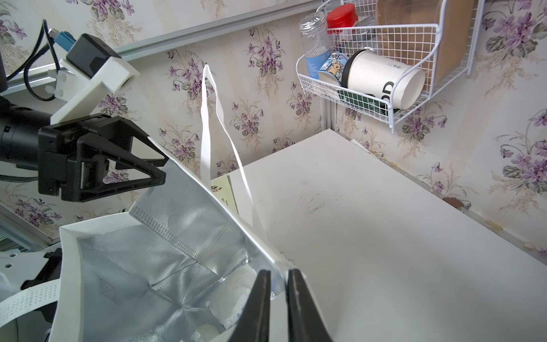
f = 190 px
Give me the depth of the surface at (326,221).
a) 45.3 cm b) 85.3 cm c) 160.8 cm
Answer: a
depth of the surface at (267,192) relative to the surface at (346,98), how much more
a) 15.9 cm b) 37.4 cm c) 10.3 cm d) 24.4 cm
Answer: a
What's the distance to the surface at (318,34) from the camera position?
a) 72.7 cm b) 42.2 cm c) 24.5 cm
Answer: b
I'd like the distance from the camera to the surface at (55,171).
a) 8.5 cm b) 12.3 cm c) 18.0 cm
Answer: c
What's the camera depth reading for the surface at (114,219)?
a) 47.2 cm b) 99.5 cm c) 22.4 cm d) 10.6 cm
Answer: c
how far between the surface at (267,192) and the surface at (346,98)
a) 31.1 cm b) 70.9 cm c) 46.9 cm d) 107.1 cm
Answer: a
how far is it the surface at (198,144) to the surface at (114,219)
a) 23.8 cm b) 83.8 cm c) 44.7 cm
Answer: c
